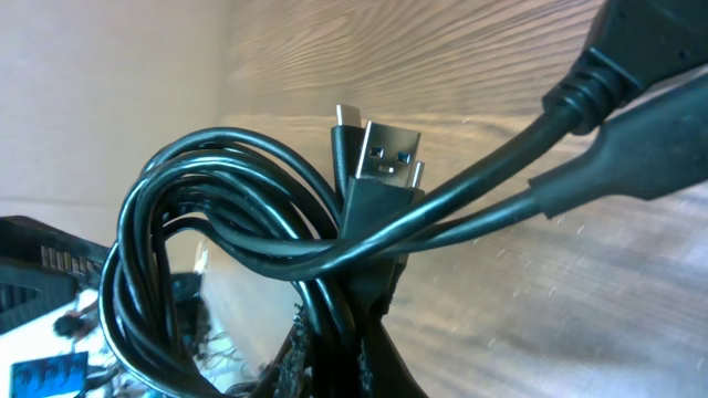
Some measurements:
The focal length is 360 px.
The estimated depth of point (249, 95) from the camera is 27in.
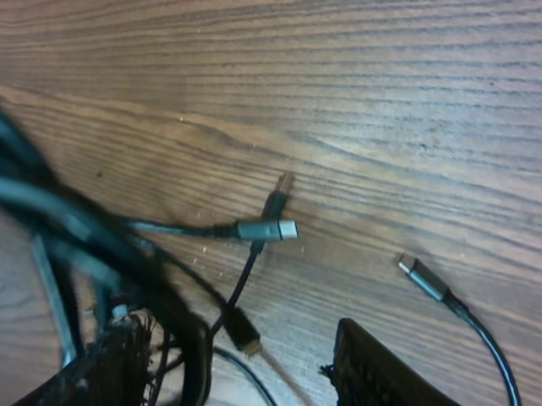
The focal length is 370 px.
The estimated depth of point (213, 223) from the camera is 9in.
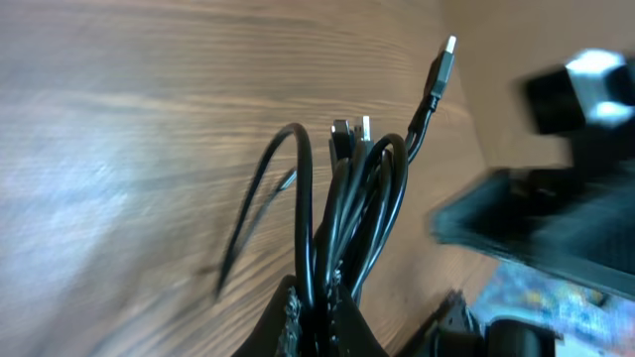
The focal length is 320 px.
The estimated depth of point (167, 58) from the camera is 12in.
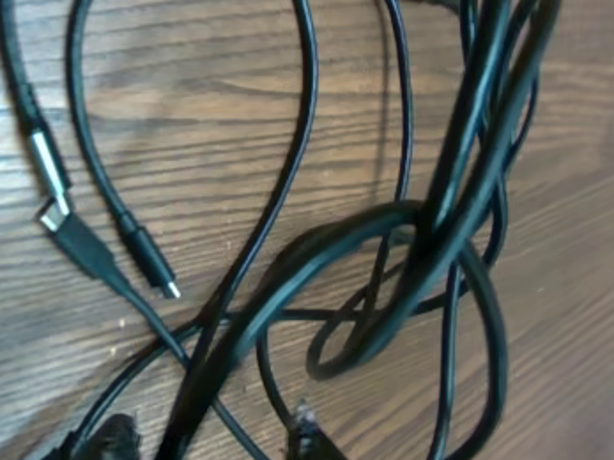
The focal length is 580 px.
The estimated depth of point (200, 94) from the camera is 9in.
